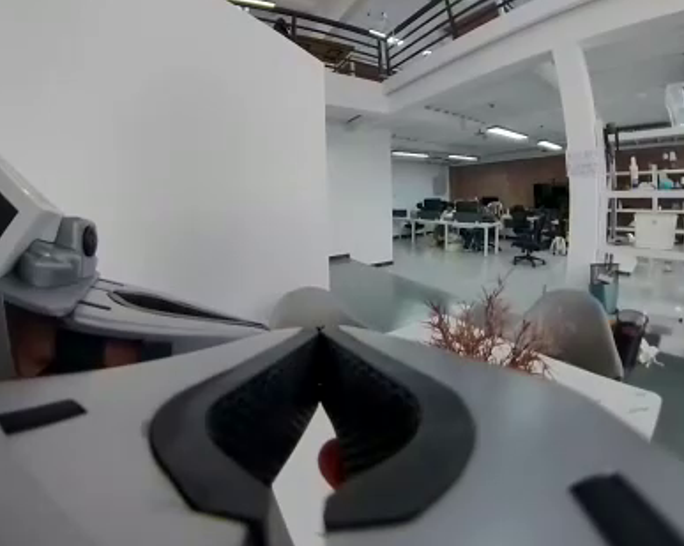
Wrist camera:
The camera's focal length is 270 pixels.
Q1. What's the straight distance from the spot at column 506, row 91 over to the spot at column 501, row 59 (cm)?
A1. 124.6 centimeters

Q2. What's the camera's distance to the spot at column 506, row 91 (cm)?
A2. 275.1 centimeters

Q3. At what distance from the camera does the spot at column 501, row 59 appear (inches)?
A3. 71.2 inches

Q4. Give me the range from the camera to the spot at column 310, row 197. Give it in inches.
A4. 59.1 inches

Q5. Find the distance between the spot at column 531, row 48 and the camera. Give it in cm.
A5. 153.7 centimeters

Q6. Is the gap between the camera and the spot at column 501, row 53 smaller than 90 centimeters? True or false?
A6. False

